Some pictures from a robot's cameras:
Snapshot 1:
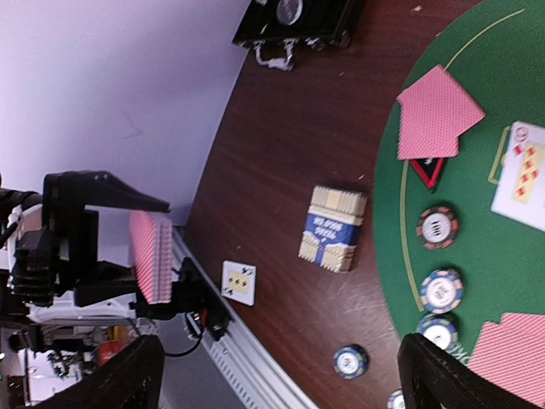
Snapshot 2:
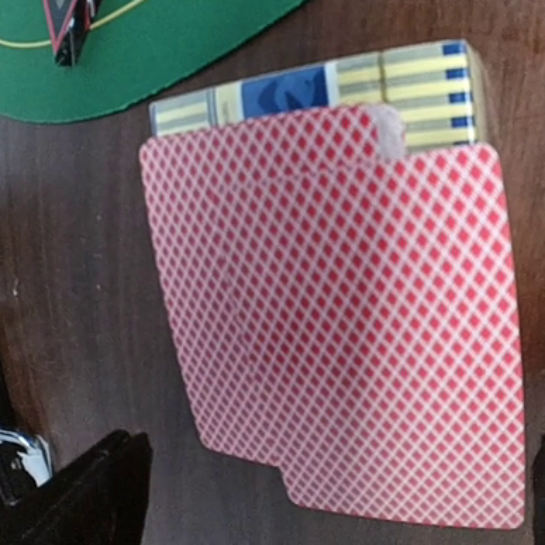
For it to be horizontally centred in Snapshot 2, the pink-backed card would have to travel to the left.
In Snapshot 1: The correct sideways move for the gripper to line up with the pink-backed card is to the right.
